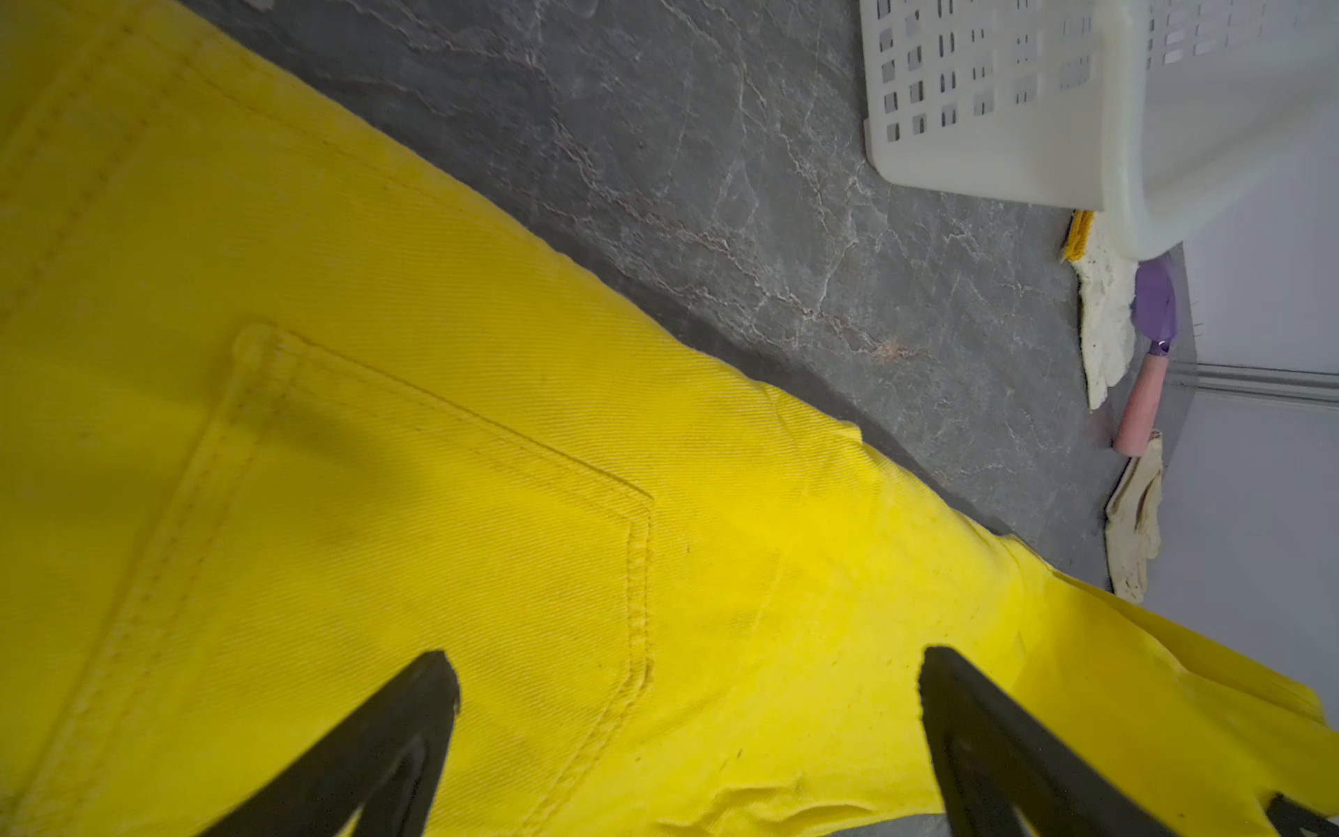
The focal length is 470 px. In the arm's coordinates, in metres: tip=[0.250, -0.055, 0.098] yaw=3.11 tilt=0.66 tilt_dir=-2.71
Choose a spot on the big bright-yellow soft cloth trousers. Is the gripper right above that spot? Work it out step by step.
Big bright-yellow soft cloth trousers: pixel (356, 443)
Spot straight below the gripper: (550, 545)
Offset right in the picture ~ -0.048 m
Offset up in the picture ~ 0.037 m
Picture right, in the arm's axes = (cos(yaw), sin(yaw)) = (cos(3.11), sin(3.11)) = (-1.000, 0.032)
Picture up, in the arm's axes = (-sin(yaw), cos(yaw)) = (-0.032, -1.000)
Move = offset right * picture right + offset up * picture up = -0.048 * (-1.000, 0.032) + 0.037 * (-0.032, -1.000) = (0.047, -0.039) m
New position = tip + move = (0.250, -0.055) + (0.047, -0.039) = (0.297, -0.094) m
Distance to move = sqrt(0.047**2 + (-0.039)**2) = 0.061 m
Lined up (within 0.02 m)? 0.061 >= 0.02, so no
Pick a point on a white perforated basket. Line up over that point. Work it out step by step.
White perforated basket: pixel (1127, 109)
Spot straight below the gripper: (550, 545)
Offset right in the picture ~ 0.124 m
Offset up in the picture ~ 0.116 m
Picture right, in the arm's axes = (cos(yaw), sin(yaw)) = (cos(3.11), sin(3.11)) = (-1.000, 0.032)
Picture up, in the arm's axes = (-sin(yaw), cos(yaw)) = (-0.032, -1.000)
Move = offset right * picture right + offset up * picture up = 0.124 * (-1.000, 0.032) + 0.116 * (-0.032, -1.000) = (-0.128, -0.112) m
New position = tip + move = (0.250, -0.055) + (-0.128, -0.112) = (0.122, -0.167) m
Distance to move = sqrt((-0.128)**2 + (-0.112)**2) = 0.170 m
Lined up before the move (within 0.02 m)? 0.170 >= 0.02, so no
